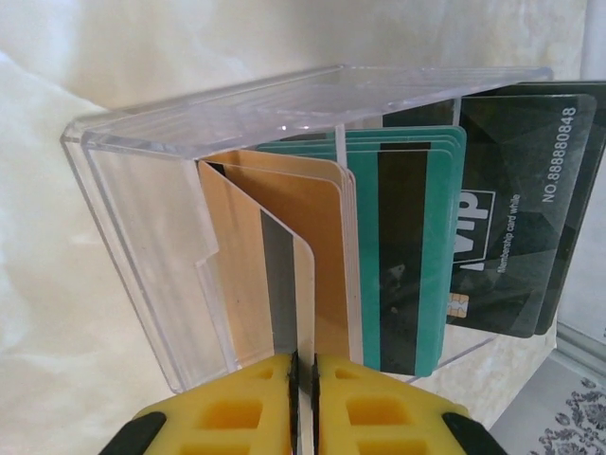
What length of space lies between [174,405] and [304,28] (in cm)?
11.6

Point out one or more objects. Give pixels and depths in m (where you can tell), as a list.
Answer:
- clear plastic box (143, 218)
- thin tan-gold plastic card (237, 285): 0.109 m

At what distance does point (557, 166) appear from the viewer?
105mm

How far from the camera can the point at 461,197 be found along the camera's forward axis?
0.118 m

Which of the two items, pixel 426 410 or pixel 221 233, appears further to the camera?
pixel 221 233

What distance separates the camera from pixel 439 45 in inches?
6.35

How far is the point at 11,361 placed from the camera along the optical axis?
108 mm

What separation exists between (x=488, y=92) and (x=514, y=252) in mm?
53

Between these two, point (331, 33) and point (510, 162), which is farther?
point (331, 33)

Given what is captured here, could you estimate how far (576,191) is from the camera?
0.107 metres

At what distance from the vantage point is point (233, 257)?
0.344ft

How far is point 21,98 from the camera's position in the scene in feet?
0.290

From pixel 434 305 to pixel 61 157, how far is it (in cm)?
11.6

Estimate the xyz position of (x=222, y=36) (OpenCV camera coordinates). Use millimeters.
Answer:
(-24, -58, 109)

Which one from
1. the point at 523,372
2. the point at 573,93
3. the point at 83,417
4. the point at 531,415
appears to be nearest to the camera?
the point at 573,93

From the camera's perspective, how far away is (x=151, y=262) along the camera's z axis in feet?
0.400

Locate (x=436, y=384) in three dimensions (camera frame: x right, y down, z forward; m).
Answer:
(0.106, 0.121, 0.294)

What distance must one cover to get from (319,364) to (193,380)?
89mm
